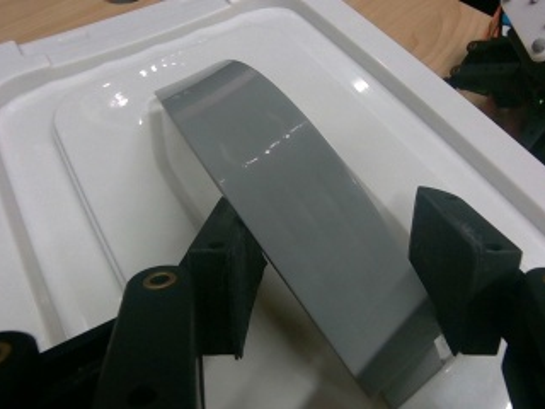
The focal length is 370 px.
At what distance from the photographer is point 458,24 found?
1.221ft

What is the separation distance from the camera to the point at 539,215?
0.503ft

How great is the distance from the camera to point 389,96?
193 mm

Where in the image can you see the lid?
[51, 162]

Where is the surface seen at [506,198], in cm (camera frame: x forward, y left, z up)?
(16.2, -10.8, 0.3)

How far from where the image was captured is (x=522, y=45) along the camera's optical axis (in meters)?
0.211

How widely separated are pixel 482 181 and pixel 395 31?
26.2cm

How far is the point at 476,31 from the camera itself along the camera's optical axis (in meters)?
0.366

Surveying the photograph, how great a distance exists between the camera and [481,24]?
372mm

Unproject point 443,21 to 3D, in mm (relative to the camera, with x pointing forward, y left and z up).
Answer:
(375, -182, 195)

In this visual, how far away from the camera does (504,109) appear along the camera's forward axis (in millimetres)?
257

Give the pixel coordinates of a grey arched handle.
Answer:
[300,212]

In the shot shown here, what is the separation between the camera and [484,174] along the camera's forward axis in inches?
6.54
